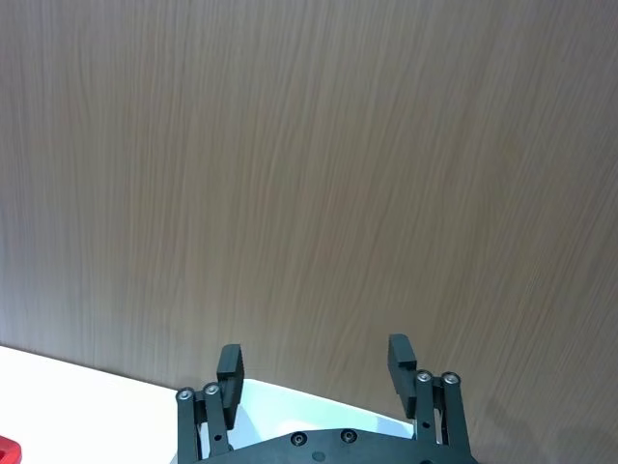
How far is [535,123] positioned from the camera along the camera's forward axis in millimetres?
310

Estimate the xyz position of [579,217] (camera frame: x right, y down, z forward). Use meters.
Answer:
(0.237, -0.013, 0.327)

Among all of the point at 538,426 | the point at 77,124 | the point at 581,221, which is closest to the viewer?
the point at 581,221

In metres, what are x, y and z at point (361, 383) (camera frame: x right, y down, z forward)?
(0.059, 0.164, 0.413)

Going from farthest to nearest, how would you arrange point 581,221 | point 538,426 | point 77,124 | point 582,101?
point 538,426, point 77,124, point 581,221, point 582,101

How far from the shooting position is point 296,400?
0.321 metres

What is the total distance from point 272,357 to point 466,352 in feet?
0.667

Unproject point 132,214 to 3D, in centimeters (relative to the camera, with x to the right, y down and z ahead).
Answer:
(-17.9, -1.9, 38.7)

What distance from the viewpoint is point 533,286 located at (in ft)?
1.154

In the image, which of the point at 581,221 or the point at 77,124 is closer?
the point at 581,221

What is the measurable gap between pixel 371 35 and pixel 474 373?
13.32 inches

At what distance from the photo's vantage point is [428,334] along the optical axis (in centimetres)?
38.3

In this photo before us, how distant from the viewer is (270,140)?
345mm

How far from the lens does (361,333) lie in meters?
0.393

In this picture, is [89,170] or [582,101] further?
[89,170]

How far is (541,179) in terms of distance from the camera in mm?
322

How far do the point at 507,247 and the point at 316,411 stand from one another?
8.80 inches

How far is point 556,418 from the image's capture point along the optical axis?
0.391 metres

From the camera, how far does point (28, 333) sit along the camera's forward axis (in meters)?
0.455

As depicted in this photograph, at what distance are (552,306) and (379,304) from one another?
16.1 cm

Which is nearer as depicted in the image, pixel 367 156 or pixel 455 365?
pixel 367 156

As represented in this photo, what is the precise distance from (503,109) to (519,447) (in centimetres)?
35.5

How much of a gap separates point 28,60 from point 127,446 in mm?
383
